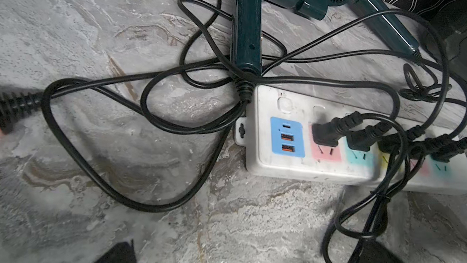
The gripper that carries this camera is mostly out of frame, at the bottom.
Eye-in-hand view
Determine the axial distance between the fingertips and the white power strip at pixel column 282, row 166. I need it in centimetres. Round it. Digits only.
10
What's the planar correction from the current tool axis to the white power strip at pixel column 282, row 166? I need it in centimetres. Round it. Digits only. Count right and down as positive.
(3, 4)
